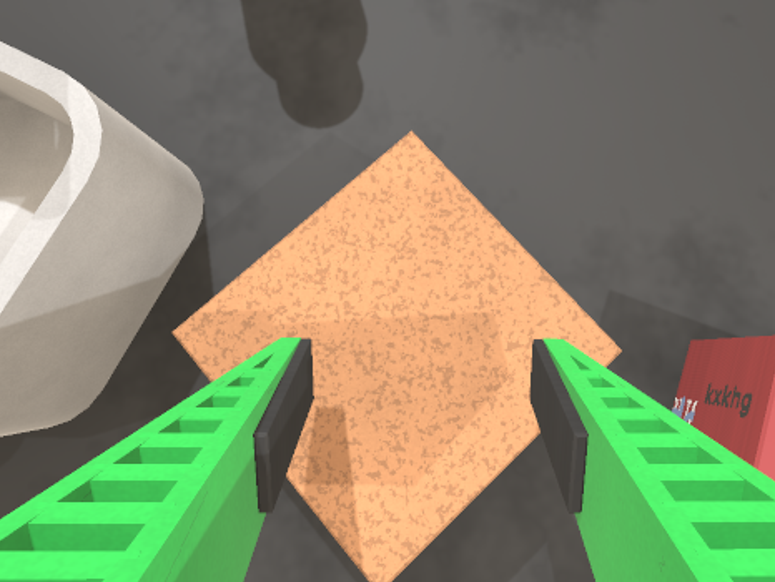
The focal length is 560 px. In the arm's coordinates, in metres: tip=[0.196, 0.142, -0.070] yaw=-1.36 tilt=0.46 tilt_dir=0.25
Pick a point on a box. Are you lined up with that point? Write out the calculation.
Box: at (399, 351)
Spot straight below the gripper: (423, 367)
Gap right in the image ≈ -0.006 m
Gap up in the image ≈ 0.003 m
Image right, in the arm's axes = (cos(yaw), sin(yaw)) = (cos(-1.36), sin(-1.36)) = (0.209, -0.978)
Image up, in the arm's axes = (-sin(yaw), cos(yaw)) = (0.978, 0.209)
Move = gap right × image right + gap up × image up = -0.006 × (0.209, -0.978) + 0.003 × (0.978, 0.209) = (0.002, 0.006) m
Goal = tip + move = (0.196, 0.142) + (0.002, 0.006) = (0.198, 0.148) m
Distance to move = √(0.002² + 0.006²) = 0.006 m
Lined up (within 0.02 m)? 0.006 < 0.02, so yes
